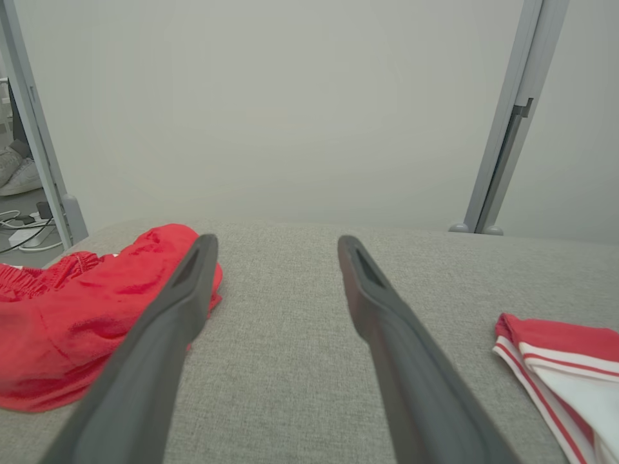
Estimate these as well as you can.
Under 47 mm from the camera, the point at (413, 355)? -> no
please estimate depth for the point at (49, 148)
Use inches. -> The depth is 28.6 in.
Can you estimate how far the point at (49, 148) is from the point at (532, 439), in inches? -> My estimate is 39.5 in.
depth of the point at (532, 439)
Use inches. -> Estimated at 7.2 in.
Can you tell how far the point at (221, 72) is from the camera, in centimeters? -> The depth is 60.1 cm.
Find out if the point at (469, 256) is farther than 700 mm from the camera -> no
